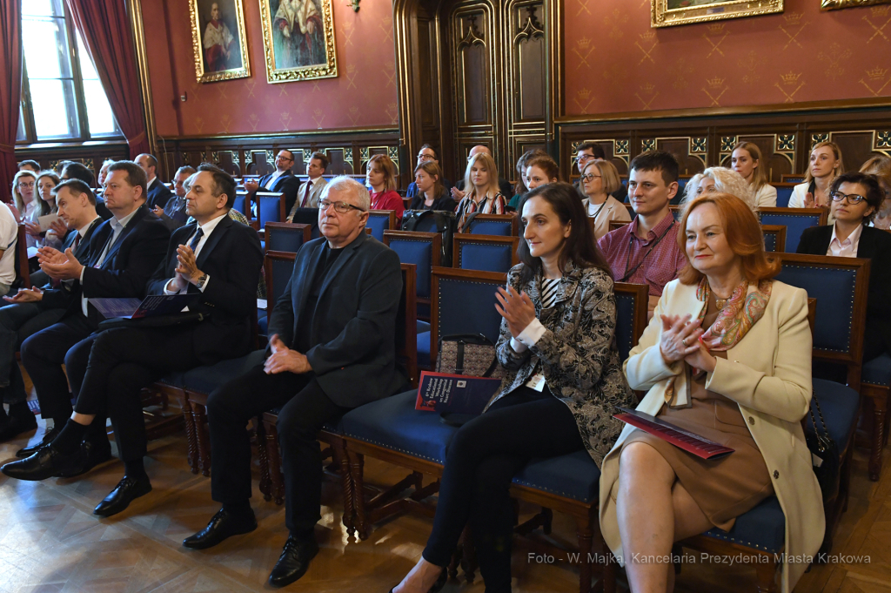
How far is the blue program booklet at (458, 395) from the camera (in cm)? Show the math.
Edge pixels: (420, 380), (498, 389)
Actual span ≈ 25.9 cm
Span in pixels = √((498 − 420)² + (389 − 380)²) = 79 px
Focal length ≈ 710 px
Depth = focal length × actual span ÷ span in pixels = 710 × 25.9 ÷ 79 = 232.8 cm
